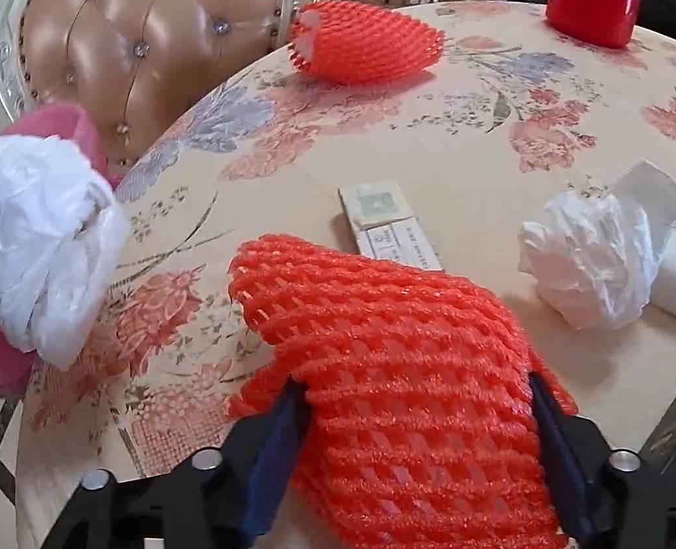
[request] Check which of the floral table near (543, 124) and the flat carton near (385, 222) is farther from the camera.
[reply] The floral table, by depth.
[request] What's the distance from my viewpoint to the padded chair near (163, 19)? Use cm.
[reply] Maybe 43.6 centimeters.
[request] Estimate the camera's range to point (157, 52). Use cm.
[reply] Estimated at 46.4 centimeters.
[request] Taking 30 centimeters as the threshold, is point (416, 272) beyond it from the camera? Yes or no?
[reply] no
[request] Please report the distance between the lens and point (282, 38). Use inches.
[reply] Around 20.1 inches.
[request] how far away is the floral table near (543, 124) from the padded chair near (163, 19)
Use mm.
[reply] Best guess: 497 millimeters.
